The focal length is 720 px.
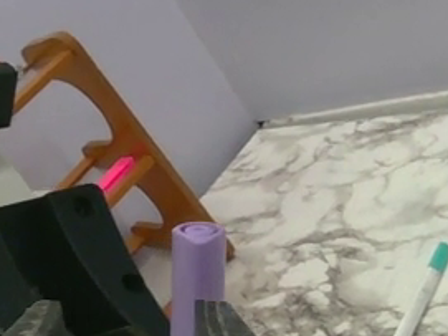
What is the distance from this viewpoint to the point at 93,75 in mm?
696

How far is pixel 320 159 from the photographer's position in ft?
2.86

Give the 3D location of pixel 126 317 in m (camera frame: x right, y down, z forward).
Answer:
(-0.029, 0.044, 0.209)

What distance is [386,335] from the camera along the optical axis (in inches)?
23.00

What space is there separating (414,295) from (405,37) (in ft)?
1.11

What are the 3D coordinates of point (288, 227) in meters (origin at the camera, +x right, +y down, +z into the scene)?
(0.069, 0.066, 0.791)

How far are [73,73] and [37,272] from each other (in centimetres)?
49.8

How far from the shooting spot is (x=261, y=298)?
713 mm

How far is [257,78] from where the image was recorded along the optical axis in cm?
102.7

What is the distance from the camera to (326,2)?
85.9 centimetres

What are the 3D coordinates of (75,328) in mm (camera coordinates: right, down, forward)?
(-47, 51, 220)

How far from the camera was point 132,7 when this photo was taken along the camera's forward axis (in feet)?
3.18

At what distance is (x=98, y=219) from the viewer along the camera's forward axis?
235mm

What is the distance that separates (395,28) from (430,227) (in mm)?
266

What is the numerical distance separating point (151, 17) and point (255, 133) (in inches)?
9.14

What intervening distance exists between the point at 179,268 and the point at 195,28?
0.89 m

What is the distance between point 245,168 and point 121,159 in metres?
0.25

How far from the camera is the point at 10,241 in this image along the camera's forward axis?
223 mm
